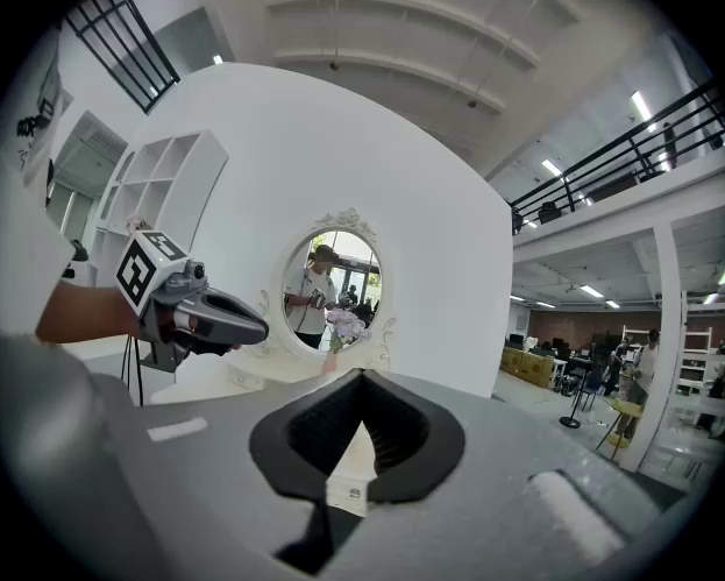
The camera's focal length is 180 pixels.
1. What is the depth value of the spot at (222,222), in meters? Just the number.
0.738
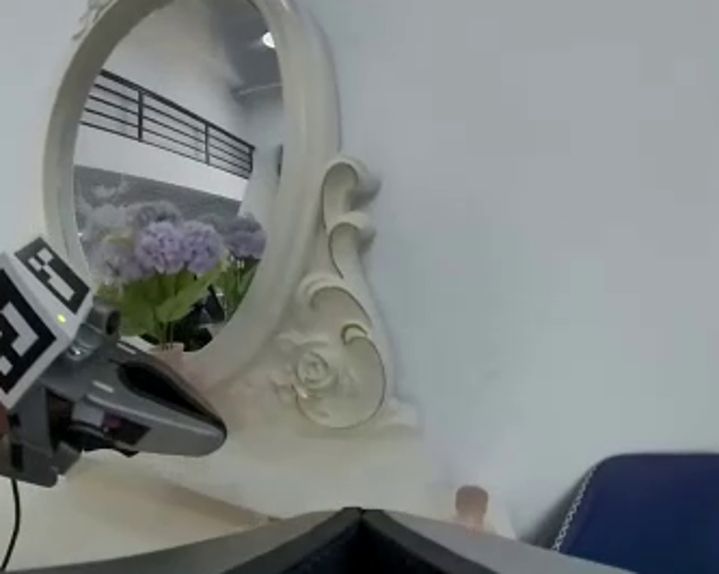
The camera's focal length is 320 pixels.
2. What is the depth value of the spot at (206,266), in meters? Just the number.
0.269
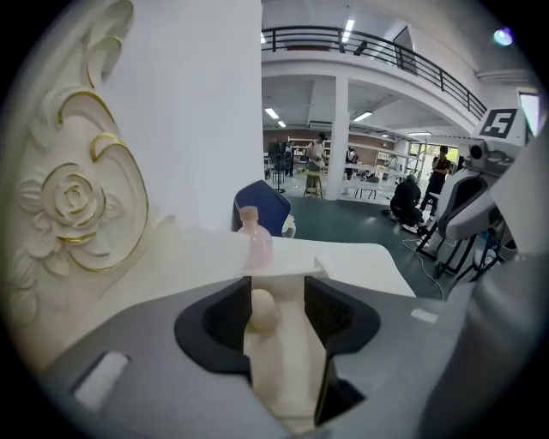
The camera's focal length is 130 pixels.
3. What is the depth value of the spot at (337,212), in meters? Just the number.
2.167
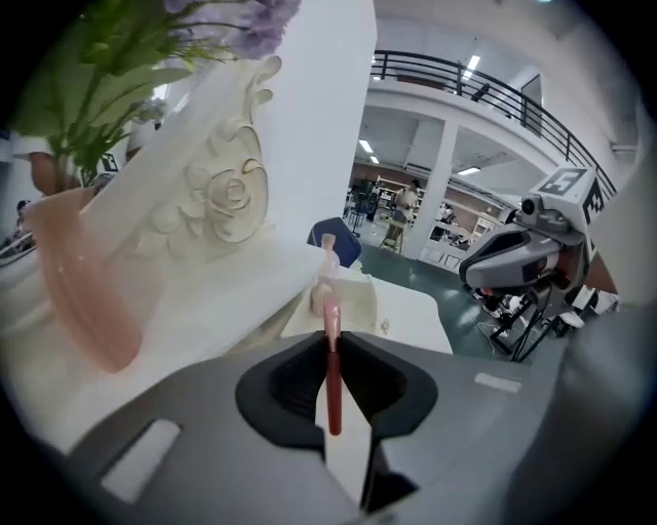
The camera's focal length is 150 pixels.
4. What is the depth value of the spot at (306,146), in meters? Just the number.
0.356
